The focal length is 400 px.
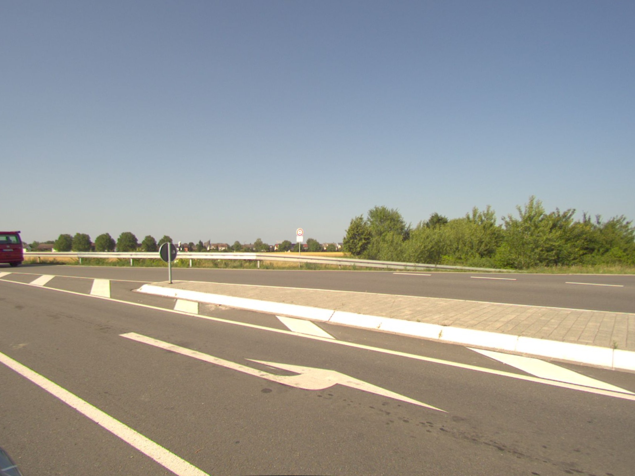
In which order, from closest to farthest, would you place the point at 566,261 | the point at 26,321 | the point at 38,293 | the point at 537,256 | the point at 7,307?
the point at 26,321 → the point at 7,307 → the point at 38,293 → the point at 537,256 → the point at 566,261

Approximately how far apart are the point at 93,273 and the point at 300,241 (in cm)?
1737

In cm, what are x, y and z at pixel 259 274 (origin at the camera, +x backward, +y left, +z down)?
(-1662, 248, 150)

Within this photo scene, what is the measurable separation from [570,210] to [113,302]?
36.5 meters

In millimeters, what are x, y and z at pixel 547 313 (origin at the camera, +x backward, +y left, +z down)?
(-7194, -3998, 1286)

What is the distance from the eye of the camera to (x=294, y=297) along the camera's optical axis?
899cm

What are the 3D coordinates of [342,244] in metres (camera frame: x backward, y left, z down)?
(-35.57, -2.18, 0.52)

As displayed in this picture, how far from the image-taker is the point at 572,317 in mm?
6829

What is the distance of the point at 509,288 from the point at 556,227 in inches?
1078

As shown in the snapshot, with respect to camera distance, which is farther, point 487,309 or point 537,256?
point 537,256

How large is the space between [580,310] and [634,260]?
105 feet

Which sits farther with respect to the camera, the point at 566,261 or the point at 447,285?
the point at 566,261

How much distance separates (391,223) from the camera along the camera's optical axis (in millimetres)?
69448

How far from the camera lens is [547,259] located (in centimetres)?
3081

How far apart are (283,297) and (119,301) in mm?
4067

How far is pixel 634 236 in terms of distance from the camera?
112ft

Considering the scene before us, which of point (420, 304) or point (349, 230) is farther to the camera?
point (349, 230)

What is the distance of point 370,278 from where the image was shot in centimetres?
1490

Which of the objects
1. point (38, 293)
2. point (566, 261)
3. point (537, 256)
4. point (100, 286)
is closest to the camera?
point (38, 293)

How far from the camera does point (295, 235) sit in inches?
1282

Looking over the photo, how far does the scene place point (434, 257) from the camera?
112 ft

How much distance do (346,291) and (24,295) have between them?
8890mm

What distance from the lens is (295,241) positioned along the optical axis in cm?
3236
